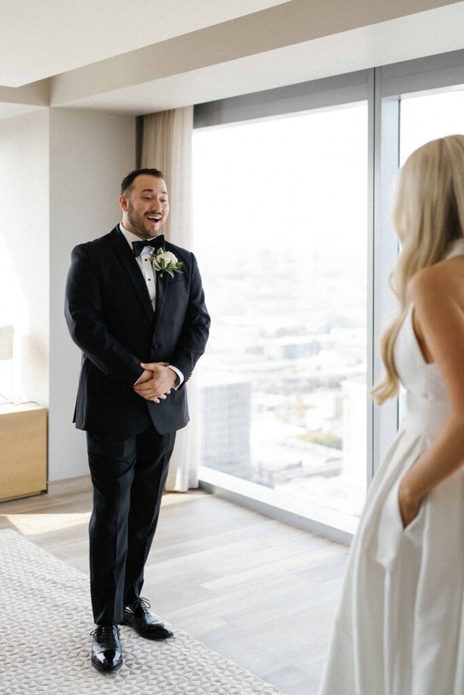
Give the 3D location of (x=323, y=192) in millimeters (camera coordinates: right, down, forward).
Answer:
(523, -893, 4410)

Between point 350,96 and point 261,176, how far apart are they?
966 millimetres

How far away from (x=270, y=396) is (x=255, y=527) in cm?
84

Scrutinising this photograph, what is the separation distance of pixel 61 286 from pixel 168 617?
252 cm

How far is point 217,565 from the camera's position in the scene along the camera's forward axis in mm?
3926

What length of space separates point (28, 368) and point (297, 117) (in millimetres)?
2455

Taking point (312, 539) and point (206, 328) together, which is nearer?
point (206, 328)

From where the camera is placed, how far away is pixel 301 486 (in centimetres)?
477

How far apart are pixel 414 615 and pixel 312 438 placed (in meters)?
2.97

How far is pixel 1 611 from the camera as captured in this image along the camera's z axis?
3.35m

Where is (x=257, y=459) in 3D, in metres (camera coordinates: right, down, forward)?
(0.17, 0.74, 5.07)

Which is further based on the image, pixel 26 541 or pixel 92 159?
pixel 92 159

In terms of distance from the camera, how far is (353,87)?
401 cm

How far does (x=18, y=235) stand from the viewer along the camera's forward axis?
5336mm

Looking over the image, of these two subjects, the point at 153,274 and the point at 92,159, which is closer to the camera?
the point at 153,274

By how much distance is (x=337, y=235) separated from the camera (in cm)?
434

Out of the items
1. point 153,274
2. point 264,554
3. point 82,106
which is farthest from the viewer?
point 82,106

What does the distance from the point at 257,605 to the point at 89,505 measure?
1811 millimetres

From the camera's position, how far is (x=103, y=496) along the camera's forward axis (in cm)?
294

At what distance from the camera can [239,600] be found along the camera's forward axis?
351cm

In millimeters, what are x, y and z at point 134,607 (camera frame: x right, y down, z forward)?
(-400, 1069, 3154)

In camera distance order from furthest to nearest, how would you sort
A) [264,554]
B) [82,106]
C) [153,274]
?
[82,106] → [264,554] → [153,274]

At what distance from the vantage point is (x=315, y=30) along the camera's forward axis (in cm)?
328
